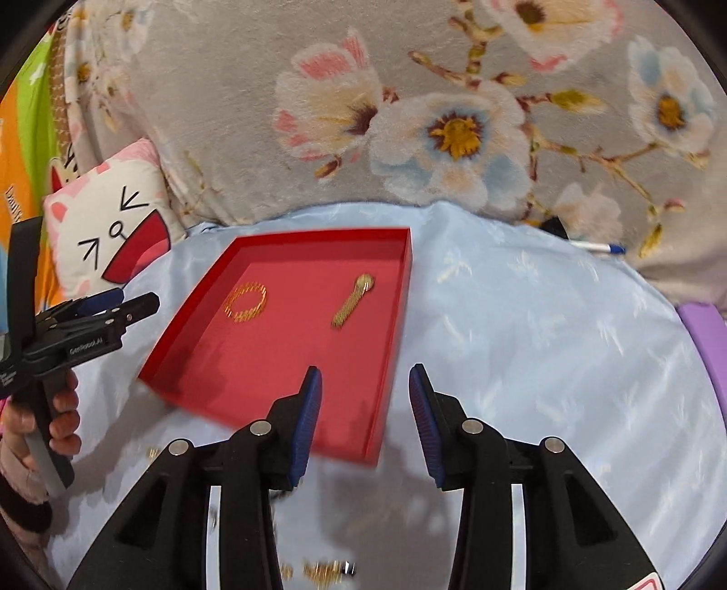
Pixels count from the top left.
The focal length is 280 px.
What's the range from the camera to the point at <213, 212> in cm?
53.2 centimeters
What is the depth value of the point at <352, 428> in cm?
21.0 centimeters
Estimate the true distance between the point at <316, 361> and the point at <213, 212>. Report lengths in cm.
47.4 centimeters
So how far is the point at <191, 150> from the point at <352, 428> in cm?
55.1 centimeters
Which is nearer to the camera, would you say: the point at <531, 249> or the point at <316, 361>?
the point at <316, 361>
